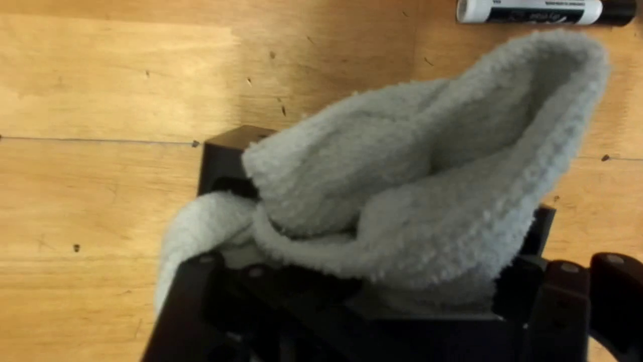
Can you tell if the surface at (559, 146) is closer to the camera than the surface at (104, 48)? yes
Hey, which is nearer the camera, the surface at (72, 91) or the surface at (608, 213)? the surface at (72, 91)
Find the depth of the surface at (73, 279). I need it in mm. approx. 266 mm
does the camera sit more than 100 mm from the surface at (301, 39) yes
Is it more than 550 mm from the camera to the surface at (341, 16)? no
